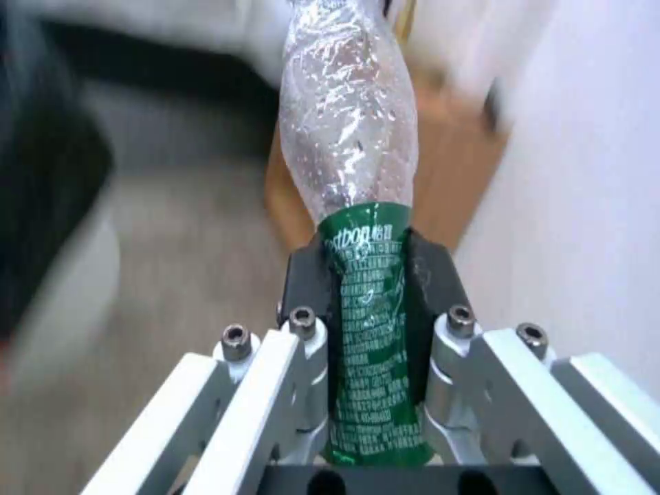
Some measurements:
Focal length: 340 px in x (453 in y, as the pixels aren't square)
lens-to-pixel [441, 39] distance (centimeters):
83
pixel [117, 359] observed depth (centimeters):
56
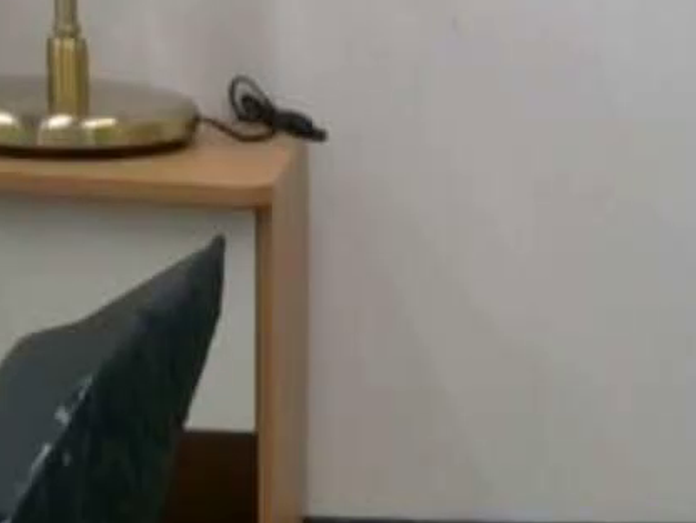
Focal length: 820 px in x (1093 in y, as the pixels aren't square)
lens-to-pixel [508, 131] distance (centimeters):
99
pixel [272, 381] observed depth (centimeters):
71
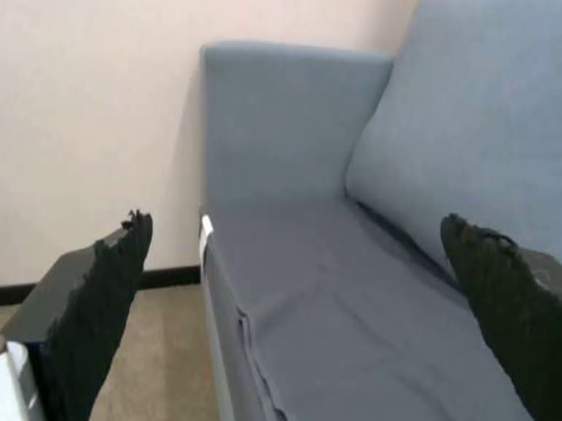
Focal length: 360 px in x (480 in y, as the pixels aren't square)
lens-to-pixel [546, 342] distance (centimeters):
8
pixel [20, 78] observed depth (centimeters):
88
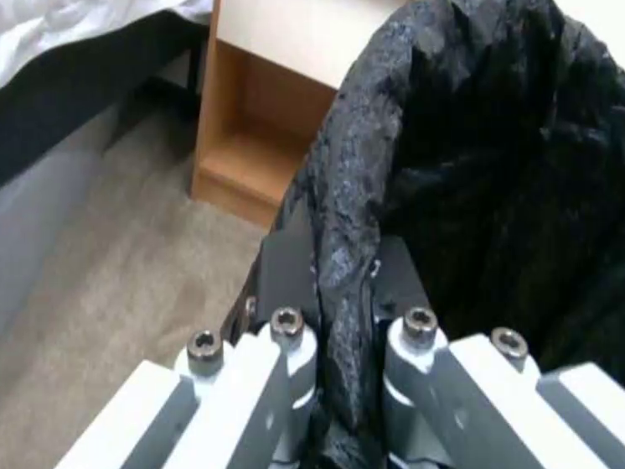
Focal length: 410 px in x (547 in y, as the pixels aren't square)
lens-to-pixel [28, 388] distance (centimeters):
51
pixel [463, 0] observed depth (centimeters):
16
